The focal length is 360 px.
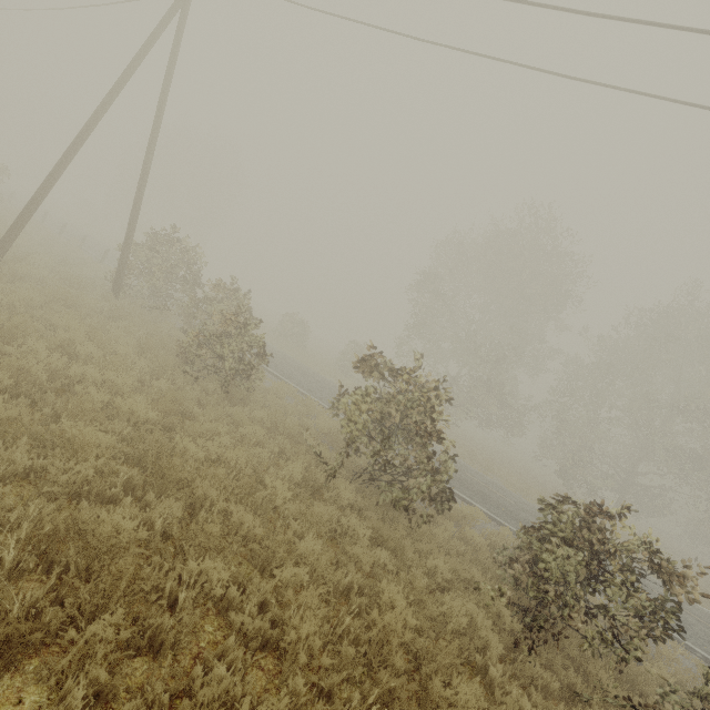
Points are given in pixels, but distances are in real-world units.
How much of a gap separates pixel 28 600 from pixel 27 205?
12.3 m

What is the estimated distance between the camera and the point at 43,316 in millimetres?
8734

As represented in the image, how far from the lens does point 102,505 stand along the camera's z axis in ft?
14.8

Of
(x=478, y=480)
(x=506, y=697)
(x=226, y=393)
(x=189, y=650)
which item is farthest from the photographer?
(x=478, y=480)

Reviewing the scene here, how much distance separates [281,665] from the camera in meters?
3.45

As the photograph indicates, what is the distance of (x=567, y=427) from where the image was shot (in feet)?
84.5

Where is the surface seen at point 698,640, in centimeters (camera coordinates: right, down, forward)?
(1000, 832, 1034)

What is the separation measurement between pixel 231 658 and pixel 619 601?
1224 centimetres

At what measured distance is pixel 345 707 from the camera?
3336mm

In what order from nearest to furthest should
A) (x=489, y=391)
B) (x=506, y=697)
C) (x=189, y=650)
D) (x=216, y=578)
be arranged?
1. (x=189, y=650)
2. (x=216, y=578)
3. (x=506, y=697)
4. (x=489, y=391)

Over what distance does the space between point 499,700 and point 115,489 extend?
5.44m

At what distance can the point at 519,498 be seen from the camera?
17.1 metres

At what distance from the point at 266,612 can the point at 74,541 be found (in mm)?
2158

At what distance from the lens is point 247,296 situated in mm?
14625

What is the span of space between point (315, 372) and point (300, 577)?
1852cm

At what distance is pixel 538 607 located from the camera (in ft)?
19.4

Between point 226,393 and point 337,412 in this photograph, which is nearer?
point 337,412

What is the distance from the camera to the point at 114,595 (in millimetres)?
3004

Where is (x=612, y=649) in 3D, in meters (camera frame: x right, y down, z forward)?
(4.40, 5.02, 6.05)

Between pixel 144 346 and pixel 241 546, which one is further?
pixel 144 346

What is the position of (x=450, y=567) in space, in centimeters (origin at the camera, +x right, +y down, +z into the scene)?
(181, 401, 670)

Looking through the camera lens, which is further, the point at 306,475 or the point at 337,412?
the point at 337,412
